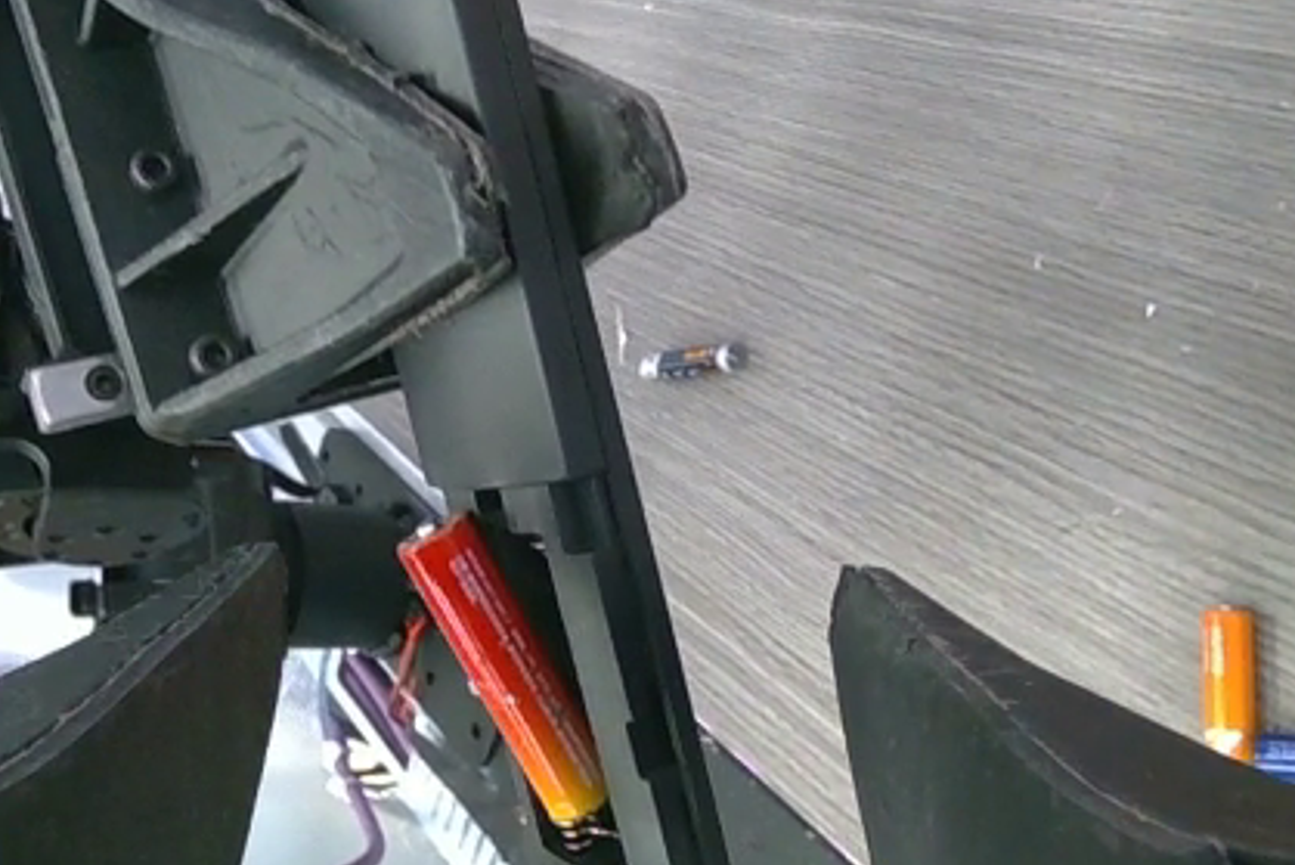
what's the real distance the red-orange battery at (x=503, y=680) to the remote control at (x=515, y=283)
Tell me briefly.
2.0in
Measure the red-orange battery at (x=503, y=680) for me, longest side. Tell me briefly.
Roughly 1.7in.
Any idea how wide the red-orange battery at (x=503, y=680) is? Answer in a sentence.
I'd put it at 0.4in.
How far into the scene is the remote control at (x=515, y=283), counting from the camera? Tell me briefly.
Looks like 5.4in.
